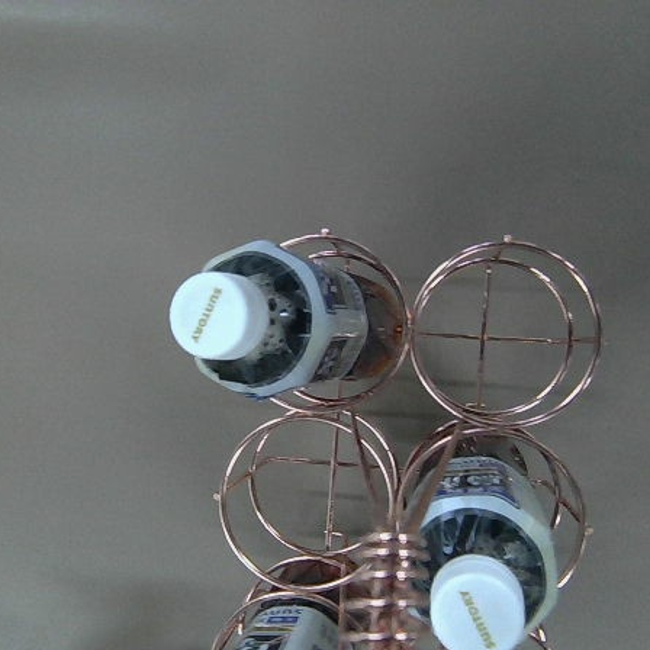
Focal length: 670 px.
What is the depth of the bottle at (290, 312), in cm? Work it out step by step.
Actual span ≈ 6.2 cm
Edge pixels: (258, 396), (310, 261)
Span in the image = √((310 - 258)² + (396 - 261)²) = 145 px
Depth = focal length · actual span / span in the image = 670 · 6.2 / 145 = 28.6 cm
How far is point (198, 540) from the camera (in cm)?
46.8
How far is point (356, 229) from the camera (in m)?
0.458
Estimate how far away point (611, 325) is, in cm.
44.5
